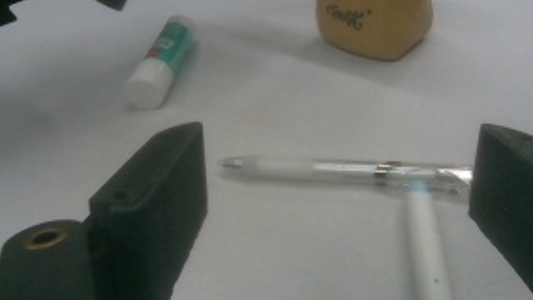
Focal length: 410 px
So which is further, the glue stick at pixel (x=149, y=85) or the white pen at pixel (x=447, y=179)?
The glue stick.

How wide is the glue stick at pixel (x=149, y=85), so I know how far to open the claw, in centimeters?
Roughly 2.3 centimeters.

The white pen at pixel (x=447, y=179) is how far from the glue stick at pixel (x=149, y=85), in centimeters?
Roughly 19.1 centimeters.

